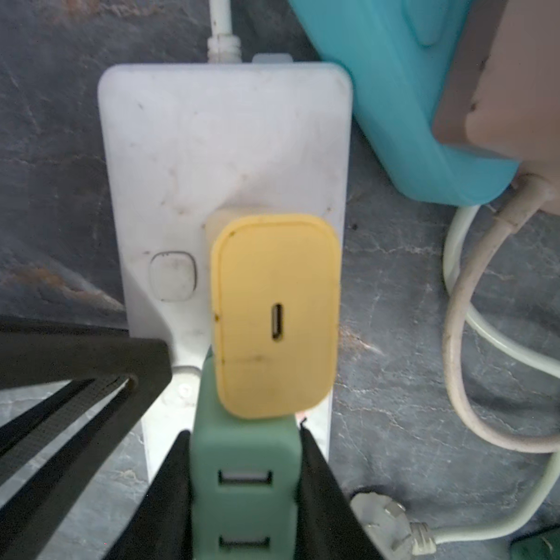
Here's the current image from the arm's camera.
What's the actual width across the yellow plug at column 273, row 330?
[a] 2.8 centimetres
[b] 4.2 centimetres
a
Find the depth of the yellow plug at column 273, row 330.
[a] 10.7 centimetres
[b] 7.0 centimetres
b
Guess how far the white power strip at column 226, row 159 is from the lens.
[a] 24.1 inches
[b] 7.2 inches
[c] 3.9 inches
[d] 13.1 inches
c
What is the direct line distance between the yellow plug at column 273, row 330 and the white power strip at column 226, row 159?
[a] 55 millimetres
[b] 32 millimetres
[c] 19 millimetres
a
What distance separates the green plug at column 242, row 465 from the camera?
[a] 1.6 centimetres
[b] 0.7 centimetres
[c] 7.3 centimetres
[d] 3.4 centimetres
c
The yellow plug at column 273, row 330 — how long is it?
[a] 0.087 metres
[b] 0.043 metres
b
